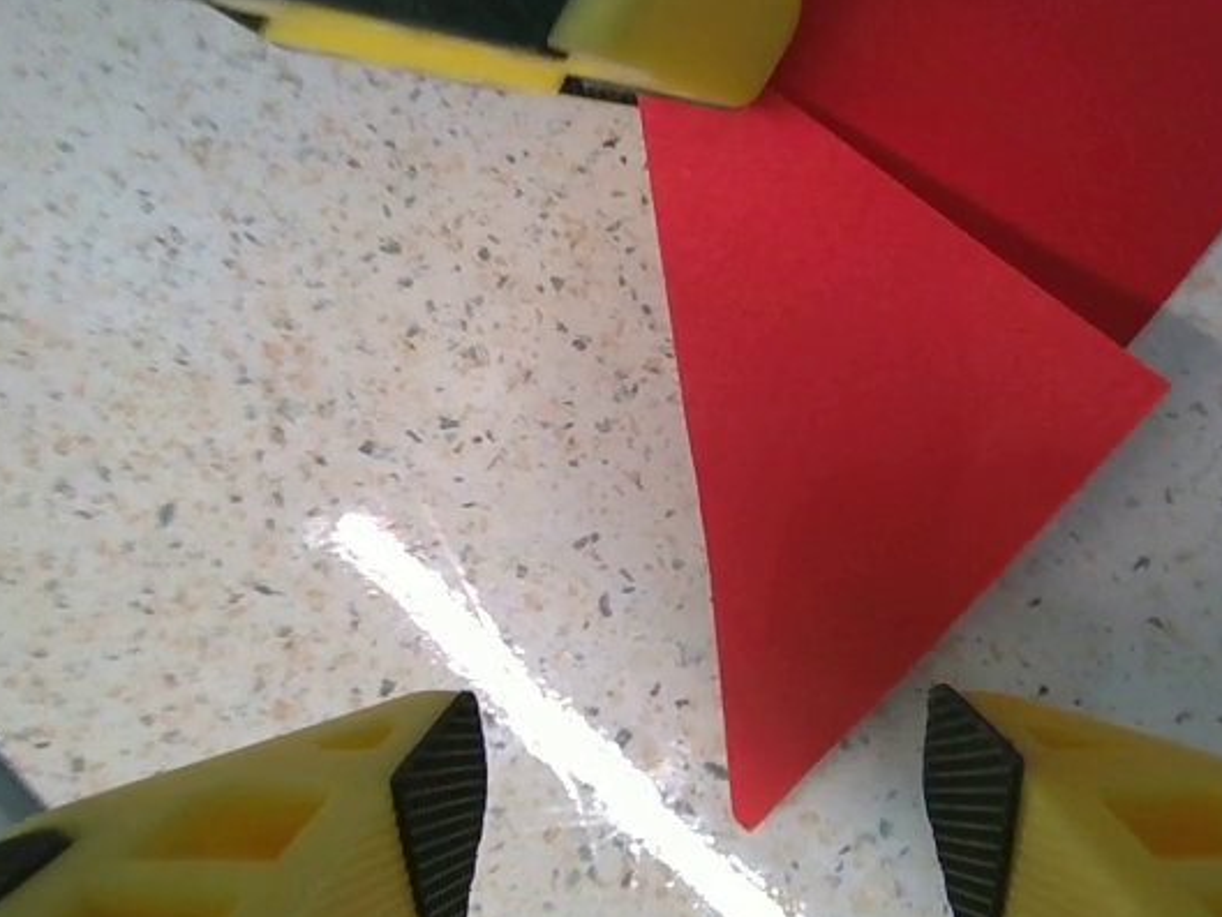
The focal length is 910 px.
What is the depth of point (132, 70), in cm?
20.2
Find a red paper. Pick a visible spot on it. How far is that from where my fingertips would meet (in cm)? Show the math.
Where the fingertips would meet: pixel (707, 737), depth ≈ 9.3 cm
Red paper: pixel (899, 405), depth ≈ 13.6 cm
Ahead = object depth - fingertip depth = 13.6 - 9.3 = 4.3 cm
Right of the fingertips ≈ 3.0 cm
Down from the fingertips ≈ -3.4 cm
Total distance = √(ahead² + right² + down²) = √(4.3² + 3.0² + (-3.4)²) = 6.2 cm
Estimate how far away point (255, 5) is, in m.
0.083
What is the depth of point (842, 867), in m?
0.145
